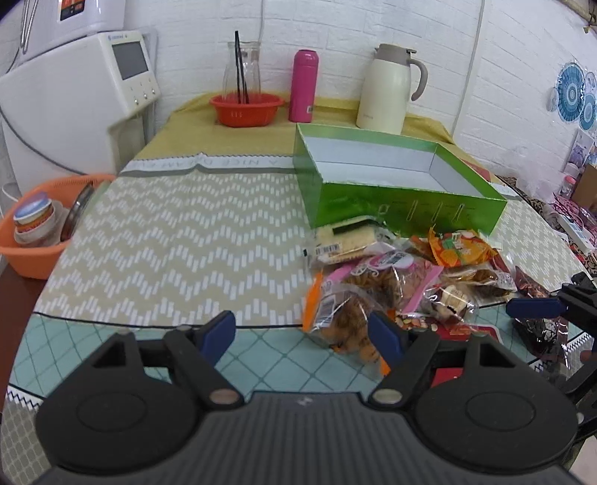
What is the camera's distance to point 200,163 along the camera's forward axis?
16.54 inches

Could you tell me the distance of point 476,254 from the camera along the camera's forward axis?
28.8 cm

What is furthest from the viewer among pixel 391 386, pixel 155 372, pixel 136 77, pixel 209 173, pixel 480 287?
pixel 136 77

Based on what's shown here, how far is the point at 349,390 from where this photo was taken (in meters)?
0.183

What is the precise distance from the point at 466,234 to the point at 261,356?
0.287 meters

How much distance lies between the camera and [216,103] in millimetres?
549

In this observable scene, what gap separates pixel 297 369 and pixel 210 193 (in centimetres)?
26.6

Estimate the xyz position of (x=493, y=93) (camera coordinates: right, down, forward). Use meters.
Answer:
(0.678, -0.563, 0.724)

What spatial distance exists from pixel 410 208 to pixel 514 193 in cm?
48.6

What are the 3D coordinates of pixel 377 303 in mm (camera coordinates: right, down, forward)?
(54, 43, 209)

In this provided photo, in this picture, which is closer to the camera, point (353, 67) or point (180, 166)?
point (180, 166)

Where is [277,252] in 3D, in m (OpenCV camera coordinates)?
(-0.031, 0.005, 0.287)

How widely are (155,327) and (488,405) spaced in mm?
229

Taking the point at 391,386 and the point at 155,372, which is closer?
the point at 391,386

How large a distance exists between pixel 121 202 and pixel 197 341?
1.070ft

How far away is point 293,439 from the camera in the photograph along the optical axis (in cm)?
4.4

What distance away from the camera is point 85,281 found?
0.217 meters

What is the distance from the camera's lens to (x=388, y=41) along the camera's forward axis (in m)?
0.620

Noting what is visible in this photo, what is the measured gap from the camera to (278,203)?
35.7 centimetres

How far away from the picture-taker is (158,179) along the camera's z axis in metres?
0.381

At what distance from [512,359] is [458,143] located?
1022 millimetres

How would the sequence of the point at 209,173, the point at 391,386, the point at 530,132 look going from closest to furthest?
the point at 391,386 < the point at 209,173 < the point at 530,132

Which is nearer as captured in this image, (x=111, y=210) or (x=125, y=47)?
(x=111, y=210)
